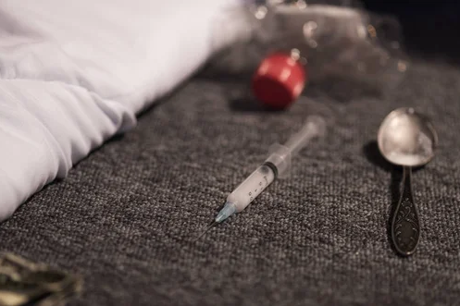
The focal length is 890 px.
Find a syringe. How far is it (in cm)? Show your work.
Pixel: (268, 170)
Opposite edges: (197, 238), (322, 118)
Span in the image = sqrt((322 - 197)^2 + (238 - 118)^2) = 173 px
Actual span: about 8.7 cm
Depth = focal length * actual span / span in the image = 890 * 8.7 / 173 = 44.8 cm
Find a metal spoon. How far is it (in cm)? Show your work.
Pixel: (407, 153)
Opposite edges: (405, 107), (405, 255)
Span in the image = 255 - 107 = 148 px
Actual span: about 7.8 cm
Depth = focal length * actual span / span in the image = 890 * 7.8 / 148 = 46.9 cm
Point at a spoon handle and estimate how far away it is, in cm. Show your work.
Pixel: (405, 218)
Opposite edges: (404, 255), (406, 166)
Span in the image = sqrt((406 - 404)^2 + (255 - 166)^2) = 89 px
Actual span: about 4.2 cm
Depth = focal length * actual span / span in the image = 890 * 4.2 / 89 = 42.0 cm
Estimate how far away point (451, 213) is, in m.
0.430
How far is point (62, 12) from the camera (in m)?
0.458
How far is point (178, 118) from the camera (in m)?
0.499
